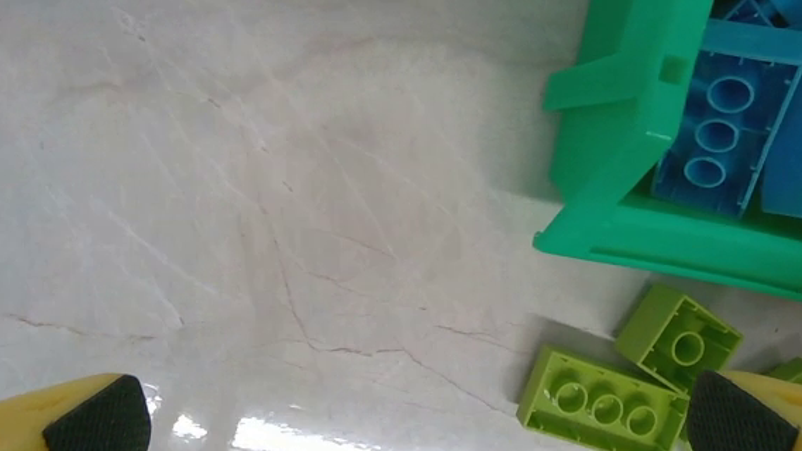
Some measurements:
**Question:** how much do i slide the jaws over and up or down so they're lined up on the green bin @ <647, 93>
Measure in cm.
**Answer:** 5.8 centimeters right and 3.4 centimeters up

**Question:** How much farther forward along the approach axis is the green bin @ <647, 93> than the fingertips? Measure in cm.
**Answer:** 6.7 centimeters

